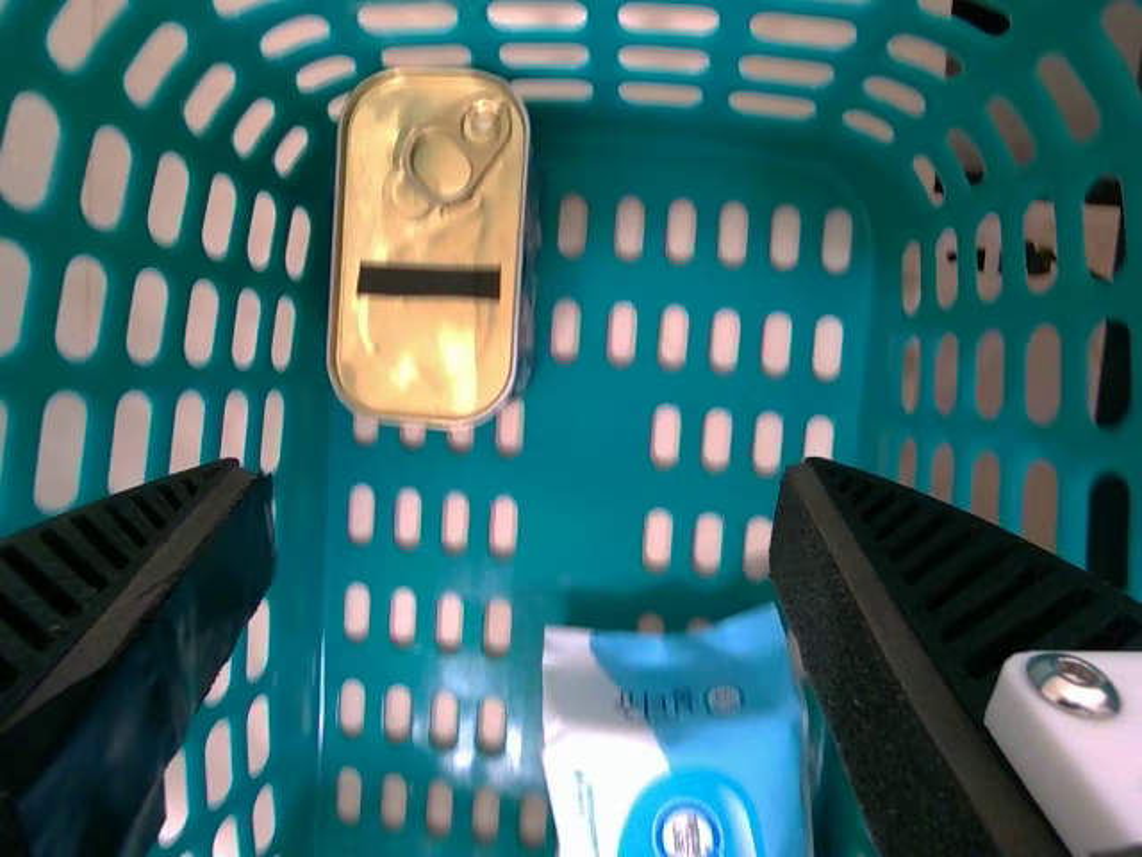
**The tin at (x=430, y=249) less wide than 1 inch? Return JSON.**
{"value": false}

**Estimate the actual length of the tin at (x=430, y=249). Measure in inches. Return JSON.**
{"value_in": 4.1}

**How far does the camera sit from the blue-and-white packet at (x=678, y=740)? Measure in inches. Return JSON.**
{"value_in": 8.1}

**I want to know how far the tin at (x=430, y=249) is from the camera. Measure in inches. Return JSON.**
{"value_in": 8.0}

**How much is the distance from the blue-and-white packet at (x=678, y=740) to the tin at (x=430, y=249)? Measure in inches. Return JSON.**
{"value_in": 6.4}

